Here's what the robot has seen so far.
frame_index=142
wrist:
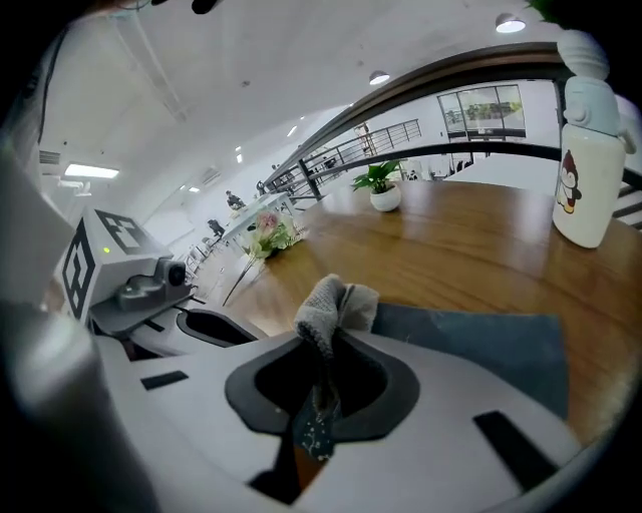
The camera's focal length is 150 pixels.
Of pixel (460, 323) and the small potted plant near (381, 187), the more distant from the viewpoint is the small potted plant near (381, 187).
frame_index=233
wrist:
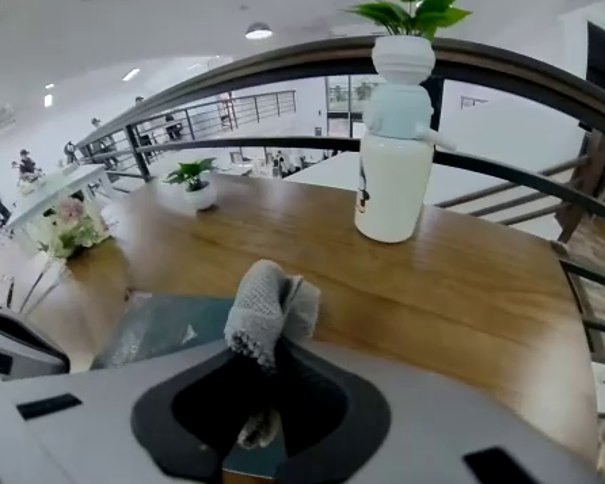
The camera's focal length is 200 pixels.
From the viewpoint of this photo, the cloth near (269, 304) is 102 mm away.
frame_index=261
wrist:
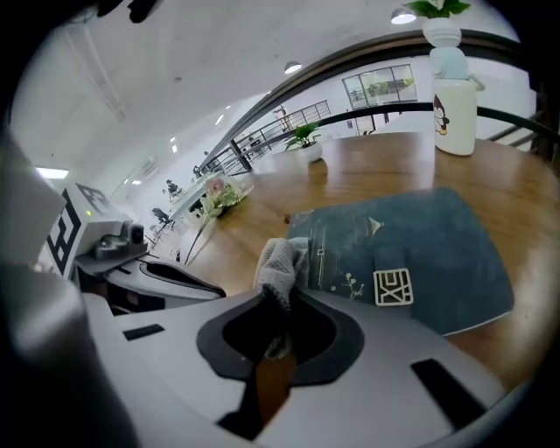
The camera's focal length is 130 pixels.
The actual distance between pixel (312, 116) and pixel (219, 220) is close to 5869 mm.
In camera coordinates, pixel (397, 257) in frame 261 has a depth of 81 mm.
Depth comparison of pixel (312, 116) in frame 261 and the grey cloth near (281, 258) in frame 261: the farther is pixel (312, 116) in frame 261.
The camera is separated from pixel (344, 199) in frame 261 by 178 mm.
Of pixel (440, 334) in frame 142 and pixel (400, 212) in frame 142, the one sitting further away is pixel (400, 212) in frame 142.
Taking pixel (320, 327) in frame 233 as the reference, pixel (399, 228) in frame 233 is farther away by 65 mm.
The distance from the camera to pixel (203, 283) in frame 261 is 110 mm.
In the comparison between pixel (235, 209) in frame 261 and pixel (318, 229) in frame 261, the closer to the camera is pixel (318, 229) in frame 261.
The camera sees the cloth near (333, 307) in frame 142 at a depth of 102 mm.
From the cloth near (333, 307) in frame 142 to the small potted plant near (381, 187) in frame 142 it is 258 mm.
